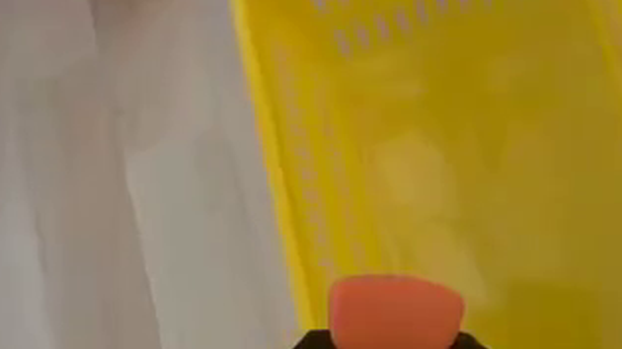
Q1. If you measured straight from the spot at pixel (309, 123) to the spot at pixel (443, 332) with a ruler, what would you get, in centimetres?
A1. Close to 12.1 centimetres.

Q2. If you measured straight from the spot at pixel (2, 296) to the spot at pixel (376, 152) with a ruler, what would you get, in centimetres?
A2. Close to 17.1 centimetres.

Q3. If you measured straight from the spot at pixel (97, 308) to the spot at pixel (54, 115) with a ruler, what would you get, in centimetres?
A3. Close to 8.8 centimetres.

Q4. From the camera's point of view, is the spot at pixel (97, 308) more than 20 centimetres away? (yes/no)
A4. yes

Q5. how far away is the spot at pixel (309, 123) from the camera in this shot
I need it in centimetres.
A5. Around 20.4 centimetres.

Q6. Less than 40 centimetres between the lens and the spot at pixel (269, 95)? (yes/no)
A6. yes

